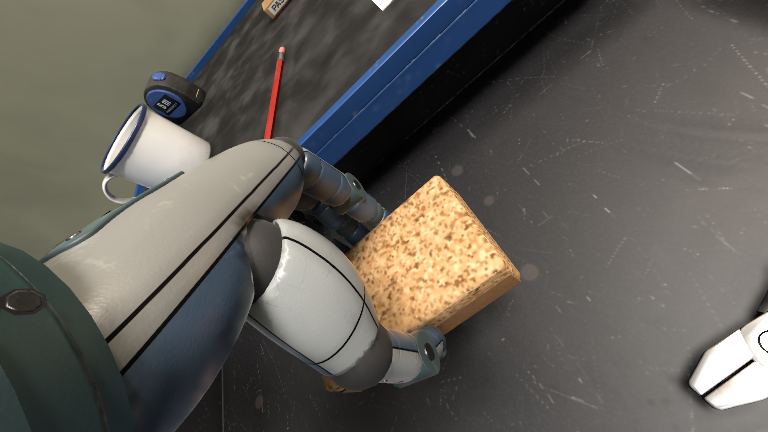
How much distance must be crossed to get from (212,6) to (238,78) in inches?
8.51

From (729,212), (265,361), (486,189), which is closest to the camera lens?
(729,212)

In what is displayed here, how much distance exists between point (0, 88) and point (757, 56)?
0.941m

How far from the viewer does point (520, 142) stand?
0.925ft

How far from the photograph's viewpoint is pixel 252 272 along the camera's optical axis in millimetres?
76

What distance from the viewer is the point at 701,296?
18.0cm

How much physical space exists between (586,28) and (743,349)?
26.0cm

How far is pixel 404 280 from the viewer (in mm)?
160

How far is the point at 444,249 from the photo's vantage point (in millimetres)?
153

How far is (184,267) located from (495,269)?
113 mm

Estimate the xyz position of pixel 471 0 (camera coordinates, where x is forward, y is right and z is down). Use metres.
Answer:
(0.228, 0.060, -0.149)

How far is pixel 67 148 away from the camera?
0.645 metres

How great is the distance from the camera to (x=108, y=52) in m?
0.560

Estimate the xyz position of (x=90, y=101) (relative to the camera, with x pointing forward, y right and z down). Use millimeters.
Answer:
(602, -536, -209)

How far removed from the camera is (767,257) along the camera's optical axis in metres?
0.171

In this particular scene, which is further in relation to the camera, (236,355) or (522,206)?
(236,355)

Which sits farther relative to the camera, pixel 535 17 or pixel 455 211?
pixel 535 17

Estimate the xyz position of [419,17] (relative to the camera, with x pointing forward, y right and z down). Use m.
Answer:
(0.250, 0.027, -0.151)

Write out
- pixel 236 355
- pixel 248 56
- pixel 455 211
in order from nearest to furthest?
pixel 455 211 < pixel 236 355 < pixel 248 56

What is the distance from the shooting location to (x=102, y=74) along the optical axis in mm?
579

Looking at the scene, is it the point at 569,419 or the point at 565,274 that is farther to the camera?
the point at 565,274

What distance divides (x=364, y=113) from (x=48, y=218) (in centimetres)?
87.5

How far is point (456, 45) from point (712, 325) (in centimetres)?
23.3
